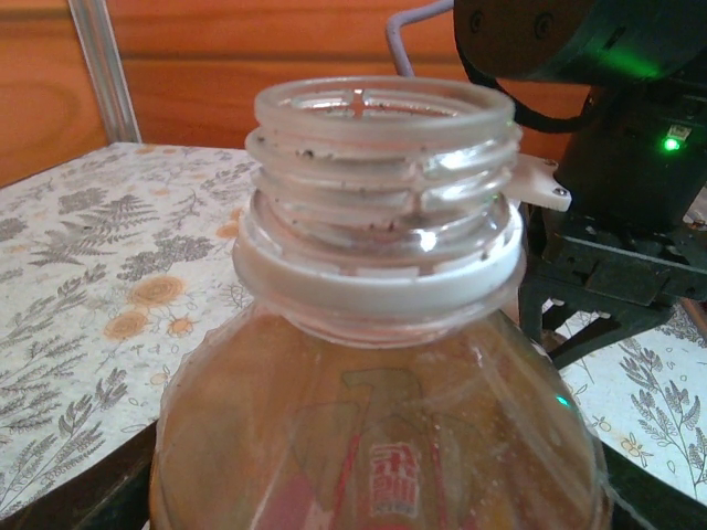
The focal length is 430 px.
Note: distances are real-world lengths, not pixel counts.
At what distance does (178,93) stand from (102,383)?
0.557m

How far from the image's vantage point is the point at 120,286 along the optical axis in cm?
33.7

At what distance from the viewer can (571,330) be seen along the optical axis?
288mm

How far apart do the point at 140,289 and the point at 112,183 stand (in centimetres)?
26.5

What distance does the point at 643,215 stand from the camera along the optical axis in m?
0.178

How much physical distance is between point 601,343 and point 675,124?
0.107m

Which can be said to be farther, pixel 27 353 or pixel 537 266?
pixel 27 353

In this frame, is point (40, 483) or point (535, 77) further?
point (40, 483)

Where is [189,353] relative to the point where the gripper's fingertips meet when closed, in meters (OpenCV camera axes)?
(-0.106, 0.024, 0.175)

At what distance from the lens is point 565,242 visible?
0.167 m

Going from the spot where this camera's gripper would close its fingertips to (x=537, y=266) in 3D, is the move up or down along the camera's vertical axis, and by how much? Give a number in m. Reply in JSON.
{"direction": "up", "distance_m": 0.032}

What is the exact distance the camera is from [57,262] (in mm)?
369

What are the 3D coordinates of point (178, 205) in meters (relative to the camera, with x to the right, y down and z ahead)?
(-0.191, -0.063, 0.468)

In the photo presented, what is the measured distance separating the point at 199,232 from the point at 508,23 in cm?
35.0

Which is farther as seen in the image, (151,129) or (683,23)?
(151,129)

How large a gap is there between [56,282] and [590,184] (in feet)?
1.239

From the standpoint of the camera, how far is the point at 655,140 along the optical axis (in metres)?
0.161

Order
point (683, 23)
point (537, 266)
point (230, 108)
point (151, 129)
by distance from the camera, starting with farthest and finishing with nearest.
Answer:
point (151, 129) > point (230, 108) > point (537, 266) > point (683, 23)

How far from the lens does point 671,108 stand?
15.6 centimetres

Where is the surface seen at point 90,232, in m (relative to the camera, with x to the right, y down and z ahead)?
(-0.257, -0.031, 0.415)

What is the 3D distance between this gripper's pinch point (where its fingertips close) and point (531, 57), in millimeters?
106

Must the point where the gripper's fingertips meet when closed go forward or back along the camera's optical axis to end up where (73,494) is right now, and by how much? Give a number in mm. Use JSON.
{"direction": "back", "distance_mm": 40}

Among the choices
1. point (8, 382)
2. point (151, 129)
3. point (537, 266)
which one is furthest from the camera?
point (151, 129)

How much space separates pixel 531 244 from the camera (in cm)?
19.7

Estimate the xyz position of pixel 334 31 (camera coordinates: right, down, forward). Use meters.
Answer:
(-0.027, -0.309, 0.570)

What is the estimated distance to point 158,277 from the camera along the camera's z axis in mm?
347

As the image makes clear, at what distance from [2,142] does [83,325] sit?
0.429 metres
